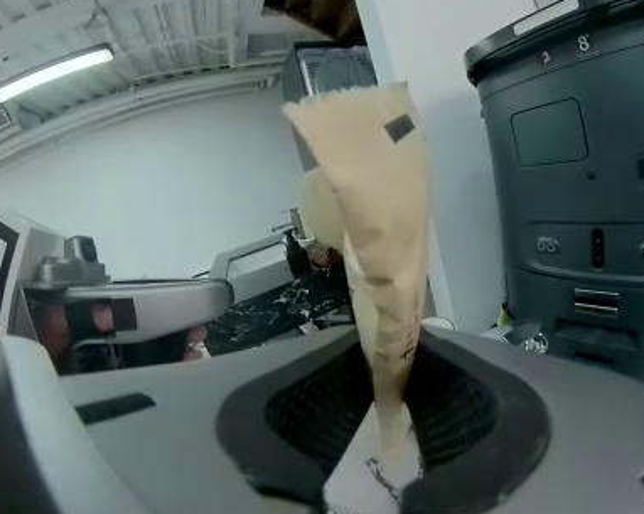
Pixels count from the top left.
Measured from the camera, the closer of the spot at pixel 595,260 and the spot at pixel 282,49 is the spot at pixel 595,260.
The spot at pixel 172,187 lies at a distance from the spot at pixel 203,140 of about 2 ft.
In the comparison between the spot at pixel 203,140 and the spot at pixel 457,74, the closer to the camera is the spot at pixel 457,74.
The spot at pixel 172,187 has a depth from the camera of 9 ft.
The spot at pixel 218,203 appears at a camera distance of 10 ft.
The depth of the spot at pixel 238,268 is 4 ft.
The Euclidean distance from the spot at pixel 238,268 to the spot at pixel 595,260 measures 4 ft.
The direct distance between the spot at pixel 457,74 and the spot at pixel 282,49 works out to 8 ft.
